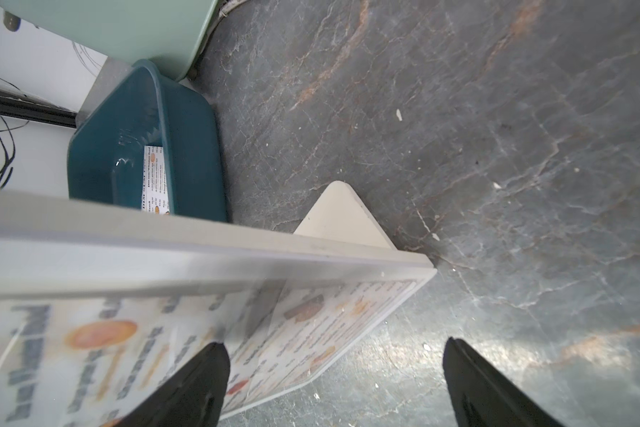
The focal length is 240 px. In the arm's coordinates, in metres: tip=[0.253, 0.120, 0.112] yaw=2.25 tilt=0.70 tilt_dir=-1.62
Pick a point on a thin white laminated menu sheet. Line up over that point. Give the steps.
Thin white laminated menu sheet: at (154, 192)
Going straight down, the gripper lands at: (401, 293)
Offset right in the image ≈ -0.405 m
Offset up in the image ≈ 0.078 m
Image right, in the arm's axes = (cos(yaw), sin(yaw)) = (cos(2.25), sin(2.25)) = (-0.628, 0.778)
Image up, in the arm's axes = (-sin(yaw), cos(yaw)) = (-0.778, -0.628)
Move = offset right × image right + offset up × image up = -0.405 × (-0.628, 0.778) + 0.078 × (-0.778, -0.628) = (0.194, -0.364) m
Target = tip + move = (0.253, 0.120) + (0.194, -0.364) = (0.447, -0.244) m
Length of the move = √(0.194² + (-0.364)²) = 0.412 m
Already lined up (within 0.02 m)? 0.412 ≥ 0.02, so no
